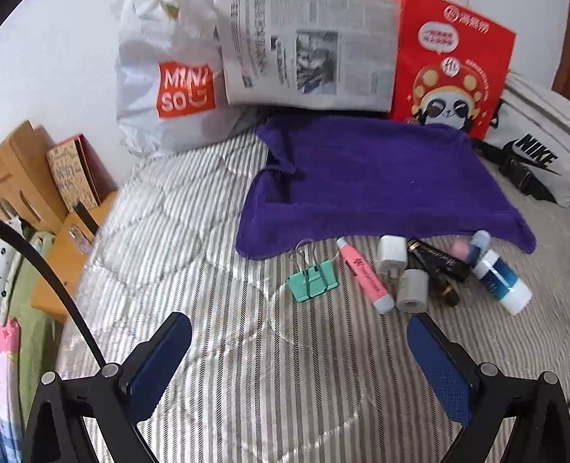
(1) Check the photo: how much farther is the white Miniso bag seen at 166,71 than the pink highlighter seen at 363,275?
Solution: 0.052 m
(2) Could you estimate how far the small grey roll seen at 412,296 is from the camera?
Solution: 0.196 m
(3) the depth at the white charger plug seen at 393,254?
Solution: 0.224 m
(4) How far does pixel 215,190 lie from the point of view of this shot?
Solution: 0.328 m
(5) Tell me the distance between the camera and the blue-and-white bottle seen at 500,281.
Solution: 0.191 m
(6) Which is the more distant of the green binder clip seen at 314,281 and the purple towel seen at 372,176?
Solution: the purple towel
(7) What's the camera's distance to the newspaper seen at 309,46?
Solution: 0.300 m
